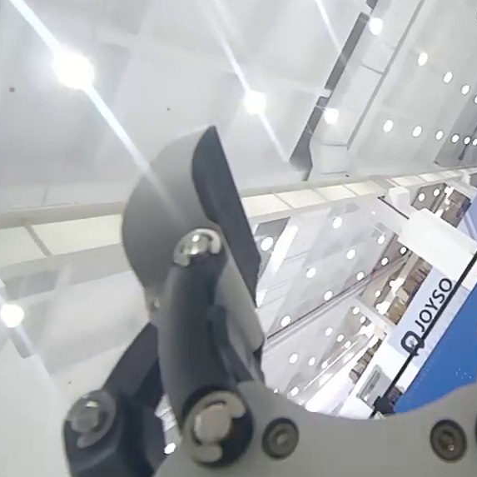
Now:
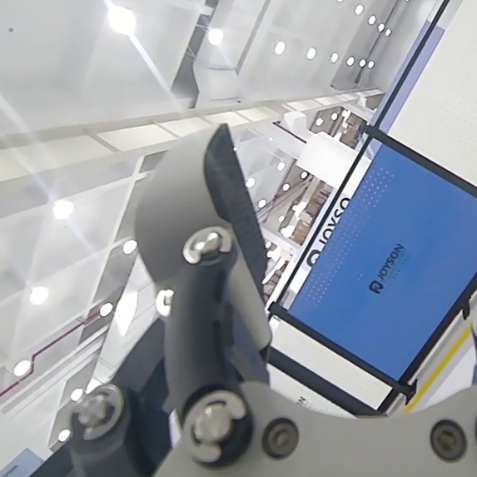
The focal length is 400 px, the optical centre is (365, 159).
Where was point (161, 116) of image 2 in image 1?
[278, 187]
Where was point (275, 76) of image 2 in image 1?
[382, 152]
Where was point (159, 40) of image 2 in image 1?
[283, 119]
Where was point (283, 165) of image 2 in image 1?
[383, 239]
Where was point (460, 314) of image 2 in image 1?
out of view
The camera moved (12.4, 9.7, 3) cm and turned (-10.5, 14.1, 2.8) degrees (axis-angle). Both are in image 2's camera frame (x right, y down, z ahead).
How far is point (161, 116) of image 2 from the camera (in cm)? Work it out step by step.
Match in image 1: (278, 187)
Lens distortion: small
Without the rotation = (278, 187) rotated by (10.5, -14.1, -2.8) degrees = (166, 120)
Shift in x = 166 − 161 = 5 px, too small to triangulate
Depth by eye ≈ 1054.0 cm
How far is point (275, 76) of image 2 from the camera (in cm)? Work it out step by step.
Match in image 1: (382, 152)
Lens distortion: small
Without the rotation = (382, 152) rotated by (10.5, -14.1, -2.8) degrees = (279, 78)
Shift in x = 279 − 275 = 4 px, too small to triangulate
Depth by eye ≈ 1364.1 cm
